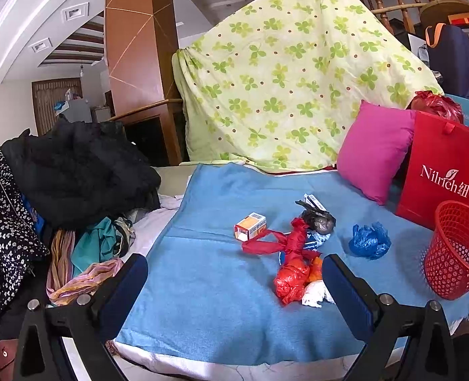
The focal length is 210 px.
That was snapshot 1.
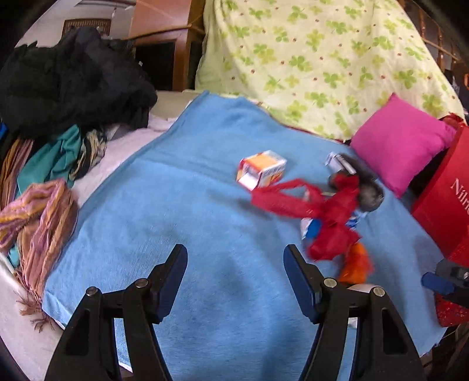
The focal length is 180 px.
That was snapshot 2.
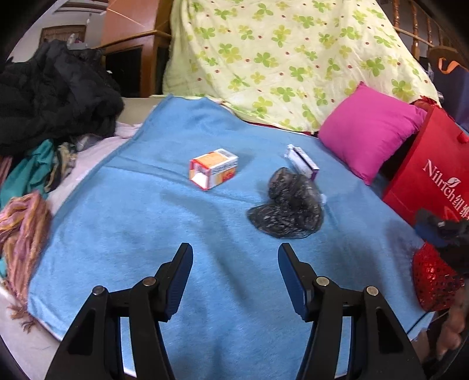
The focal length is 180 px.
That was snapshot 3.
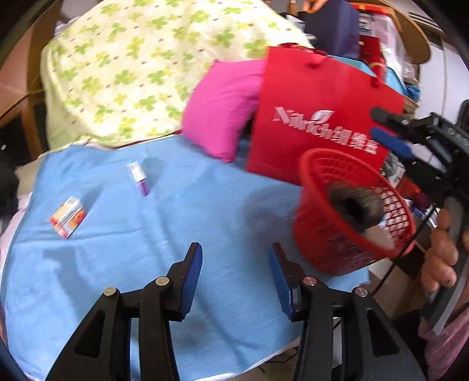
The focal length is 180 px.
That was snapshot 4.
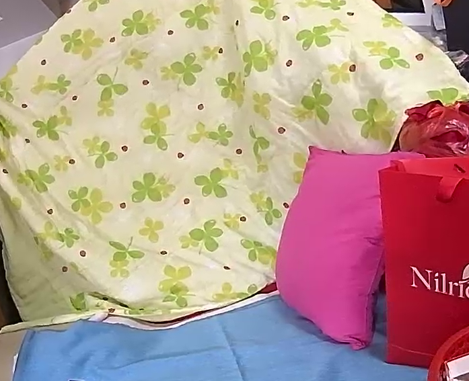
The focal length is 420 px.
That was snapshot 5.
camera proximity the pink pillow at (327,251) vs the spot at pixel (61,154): pink pillow at (327,251)
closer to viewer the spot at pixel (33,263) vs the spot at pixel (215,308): spot at pixel (215,308)
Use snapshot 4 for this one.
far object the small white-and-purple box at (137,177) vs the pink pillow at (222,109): pink pillow
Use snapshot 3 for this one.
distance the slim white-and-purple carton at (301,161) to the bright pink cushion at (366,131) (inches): 12
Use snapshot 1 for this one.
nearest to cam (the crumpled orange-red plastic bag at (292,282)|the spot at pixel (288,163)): crumpled orange-red plastic bag at (292,282)
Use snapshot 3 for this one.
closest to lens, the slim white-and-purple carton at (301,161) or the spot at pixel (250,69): slim white-and-purple carton at (301,161)
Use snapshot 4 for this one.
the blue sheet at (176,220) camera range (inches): 13
